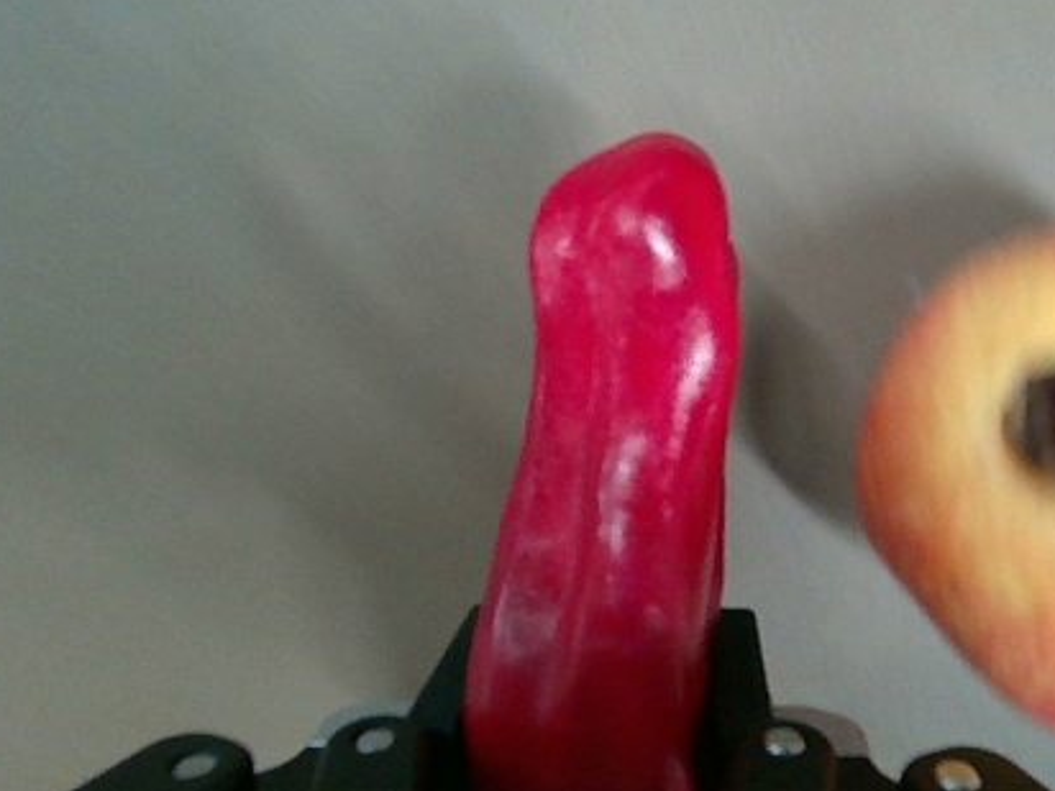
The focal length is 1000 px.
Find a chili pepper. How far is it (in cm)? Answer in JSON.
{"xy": [587, 682], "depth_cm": 11.5}
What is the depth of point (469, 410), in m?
0.184
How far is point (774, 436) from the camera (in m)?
0.188
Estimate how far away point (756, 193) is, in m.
0.181
